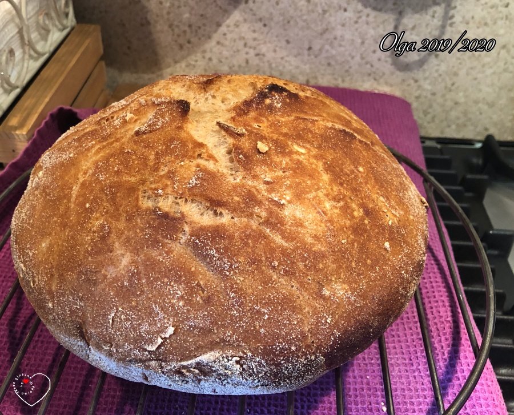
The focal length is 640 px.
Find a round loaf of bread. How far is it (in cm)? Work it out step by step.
Location: (219, 235)
Endpoints: (13, 241), (425, 232)
Size in the image = sqrt((425 - 13)^2 + (241 - 232)^2) = 412 px
Actual size ≈ 24.0 cm
Depth = focal length * actual size / size in the image = 640 * 24.0 / 412 = 37.3 cm
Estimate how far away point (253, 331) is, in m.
0.352
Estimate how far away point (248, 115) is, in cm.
41.9
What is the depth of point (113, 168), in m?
0.391
